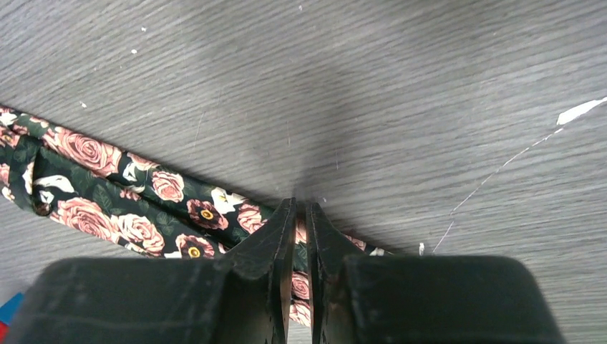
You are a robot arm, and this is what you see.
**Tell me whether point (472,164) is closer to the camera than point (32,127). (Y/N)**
Y

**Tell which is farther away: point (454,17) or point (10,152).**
point (10,152)

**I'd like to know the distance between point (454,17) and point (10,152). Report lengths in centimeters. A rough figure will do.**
23cm

